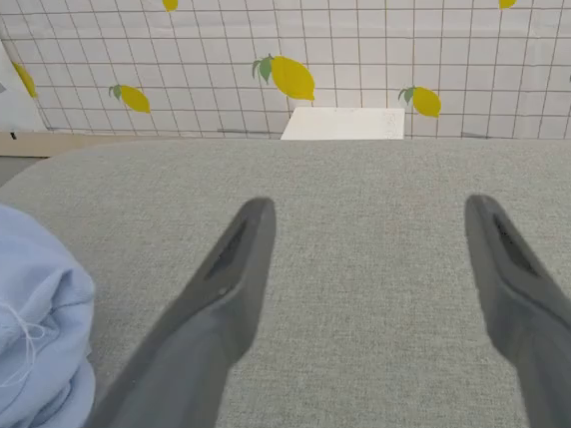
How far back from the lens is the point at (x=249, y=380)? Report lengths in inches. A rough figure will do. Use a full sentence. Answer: Looking through the camera, the point at (x=249, y=380) is about 10 inches away.
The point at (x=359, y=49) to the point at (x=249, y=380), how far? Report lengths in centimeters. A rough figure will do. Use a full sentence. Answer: Between the point at (x=359, y=49) and the point at (x=249, y=380), the distance is 75 centimeters.
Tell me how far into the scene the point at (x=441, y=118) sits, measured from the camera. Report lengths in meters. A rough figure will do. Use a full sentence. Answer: The depth of the point at (x=441, y=118) is 0.92 meters.
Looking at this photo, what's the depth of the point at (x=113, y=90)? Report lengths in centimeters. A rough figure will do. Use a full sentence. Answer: From the lens, the point at (x=113, y=90) is about 106 centimeters away.
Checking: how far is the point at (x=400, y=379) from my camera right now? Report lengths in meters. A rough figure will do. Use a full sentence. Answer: The camera is separated from the point at (x=400, y=379) by 0.24 meters.
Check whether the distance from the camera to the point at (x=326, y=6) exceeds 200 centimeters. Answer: No.
